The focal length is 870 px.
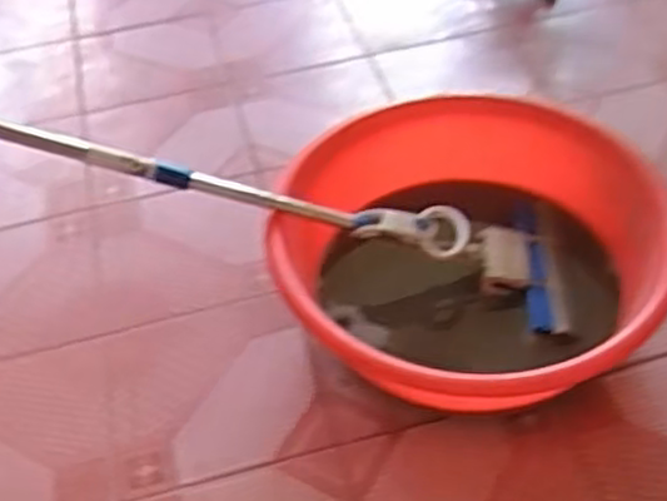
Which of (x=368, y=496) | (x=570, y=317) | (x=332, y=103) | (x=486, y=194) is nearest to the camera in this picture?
(x=368, y=496)

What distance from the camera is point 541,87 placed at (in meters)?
1.865

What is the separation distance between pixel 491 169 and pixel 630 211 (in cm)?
24.1

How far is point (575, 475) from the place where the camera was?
117.0 centimetres

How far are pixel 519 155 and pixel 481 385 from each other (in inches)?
20.81

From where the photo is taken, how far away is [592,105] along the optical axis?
5.702 feet

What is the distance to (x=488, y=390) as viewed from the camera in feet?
3.517

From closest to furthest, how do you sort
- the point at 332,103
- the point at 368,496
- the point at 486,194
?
the point at 368,496
the point at 486,194
the point at 332,103

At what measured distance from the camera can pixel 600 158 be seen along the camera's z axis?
55.58 inches

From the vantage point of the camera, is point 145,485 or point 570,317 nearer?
point 145,485

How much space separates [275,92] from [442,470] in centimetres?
100.2

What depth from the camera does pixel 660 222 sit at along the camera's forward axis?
1.413 meters

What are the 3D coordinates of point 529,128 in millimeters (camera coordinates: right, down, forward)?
(328, -204, 1444)

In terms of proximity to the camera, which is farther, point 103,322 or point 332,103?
point 332,103

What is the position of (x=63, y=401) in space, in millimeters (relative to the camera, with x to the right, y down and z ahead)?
(-405, 226, 1317)

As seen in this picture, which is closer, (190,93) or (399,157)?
(399,157)

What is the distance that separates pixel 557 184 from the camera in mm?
1463

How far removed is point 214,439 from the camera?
1.256m

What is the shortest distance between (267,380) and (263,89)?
809 millimetres

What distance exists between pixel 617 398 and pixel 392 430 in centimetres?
33.1

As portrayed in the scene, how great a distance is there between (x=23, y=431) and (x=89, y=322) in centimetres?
20.1

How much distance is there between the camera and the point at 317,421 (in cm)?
126.5

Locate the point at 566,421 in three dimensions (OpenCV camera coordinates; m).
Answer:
(0.331, 0.243, 1.227)
